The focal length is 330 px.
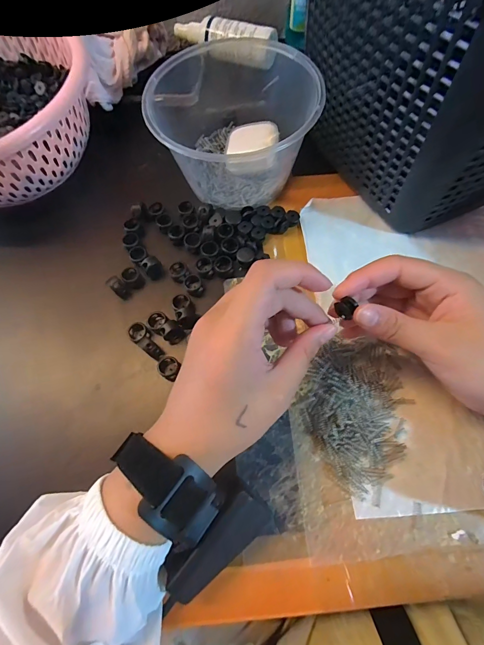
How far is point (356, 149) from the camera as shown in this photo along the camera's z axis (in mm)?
284

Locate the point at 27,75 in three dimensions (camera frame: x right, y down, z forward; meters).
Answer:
(-0.237, -0.273, 0.359)

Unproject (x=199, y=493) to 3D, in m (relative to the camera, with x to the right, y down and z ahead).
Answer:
(-0.023, 0.093, 0.177)

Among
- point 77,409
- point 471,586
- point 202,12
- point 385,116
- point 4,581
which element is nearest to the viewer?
point 4,581

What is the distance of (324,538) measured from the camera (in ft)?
0.715

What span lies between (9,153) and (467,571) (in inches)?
18.28

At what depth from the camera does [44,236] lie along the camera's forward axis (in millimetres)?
371

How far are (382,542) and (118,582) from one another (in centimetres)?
16.4

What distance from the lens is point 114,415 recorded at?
25.6 centimetres

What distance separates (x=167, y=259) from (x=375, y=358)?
207mm

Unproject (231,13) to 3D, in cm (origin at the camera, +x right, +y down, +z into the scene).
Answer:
(-1.3, -38.2, 40.3)

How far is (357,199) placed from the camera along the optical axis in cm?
31.8

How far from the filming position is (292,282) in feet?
0.570

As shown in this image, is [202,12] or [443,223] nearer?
[443,223]

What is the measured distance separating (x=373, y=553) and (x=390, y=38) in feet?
1.079

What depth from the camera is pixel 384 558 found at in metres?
0.212

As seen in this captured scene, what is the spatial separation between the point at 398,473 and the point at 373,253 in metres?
0.183

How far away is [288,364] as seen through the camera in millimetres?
194

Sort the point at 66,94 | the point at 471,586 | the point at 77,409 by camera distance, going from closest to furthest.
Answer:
1. the point at 471,586
2. the point at 77,409
3. the point at 66,94

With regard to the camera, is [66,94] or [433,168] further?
[66,94]

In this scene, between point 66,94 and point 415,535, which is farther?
point 66,94

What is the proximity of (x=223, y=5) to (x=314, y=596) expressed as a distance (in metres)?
0.596

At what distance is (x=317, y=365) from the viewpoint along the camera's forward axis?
258 millimetres
